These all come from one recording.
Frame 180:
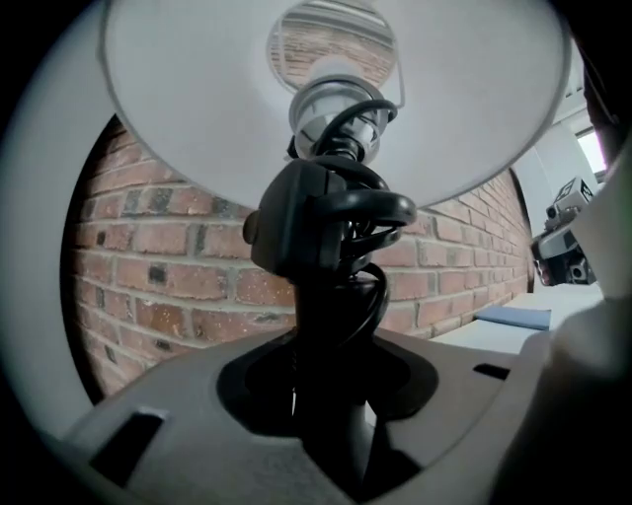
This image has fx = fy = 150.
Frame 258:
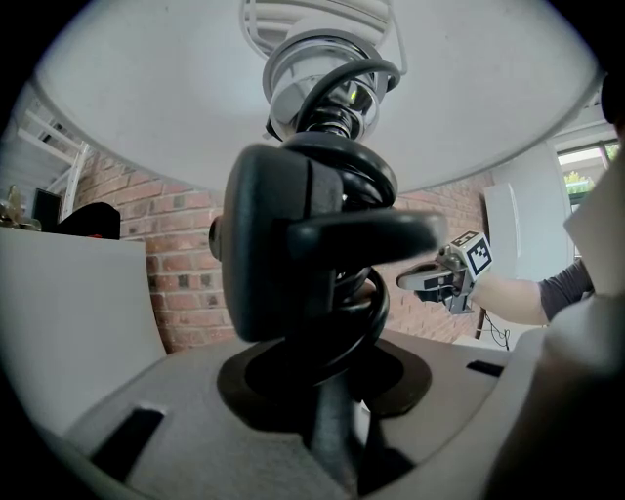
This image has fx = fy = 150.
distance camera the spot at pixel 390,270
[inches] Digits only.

21.5

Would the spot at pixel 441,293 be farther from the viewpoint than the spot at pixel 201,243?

no

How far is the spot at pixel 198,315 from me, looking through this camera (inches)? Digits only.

14.1

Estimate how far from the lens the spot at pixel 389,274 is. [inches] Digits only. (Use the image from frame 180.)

9.1

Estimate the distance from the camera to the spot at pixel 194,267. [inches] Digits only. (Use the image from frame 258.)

14.2

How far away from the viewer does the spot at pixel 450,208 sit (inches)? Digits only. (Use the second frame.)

27.5

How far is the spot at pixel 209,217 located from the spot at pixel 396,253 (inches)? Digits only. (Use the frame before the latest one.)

11.7

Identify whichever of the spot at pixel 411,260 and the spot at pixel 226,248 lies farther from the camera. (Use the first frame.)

spot at pixel 411,260

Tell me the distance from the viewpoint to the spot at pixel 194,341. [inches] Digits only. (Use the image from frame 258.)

13.8

